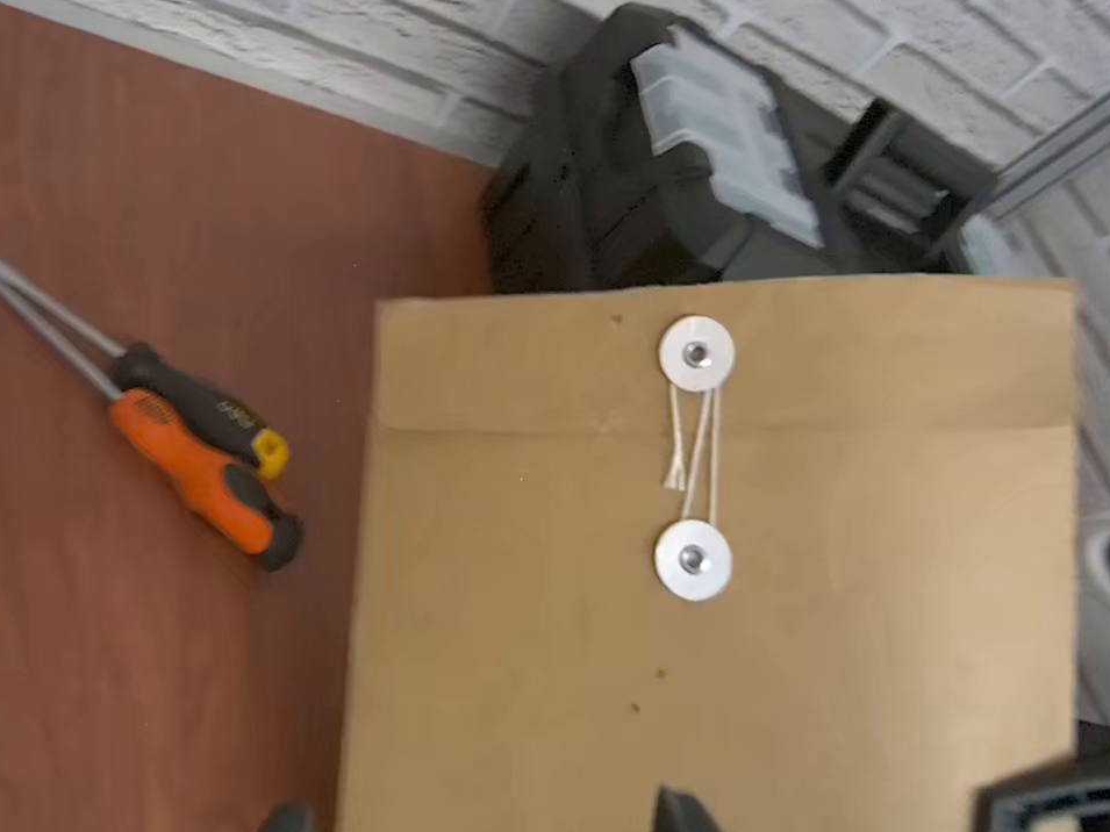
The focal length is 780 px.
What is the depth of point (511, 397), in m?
0.245
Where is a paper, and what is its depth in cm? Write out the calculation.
Position in the image: (871, 682)
Edge pixels: (351, 666), (1072, 666)
Apparent size = 1072 - 351 = 721 px
True size ≈ 21.2 cm
Depth = focal length · true size / apparent size = 780 · 21.2 / 721 = 22.9 cm
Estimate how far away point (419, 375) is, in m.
0.252
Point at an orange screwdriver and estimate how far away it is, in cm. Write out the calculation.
Position in the image: (180, 421)
Edge pixels: (8, 263), (301, 533)
Apparent size = √((301 - 8)² + (533 - 263)²) = 398 px
True size ≈ 18.2 cm
Depth = focal length · true size / apparent size = 780 · 18.2 / 398 = 35.7 cm
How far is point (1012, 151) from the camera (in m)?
0.797
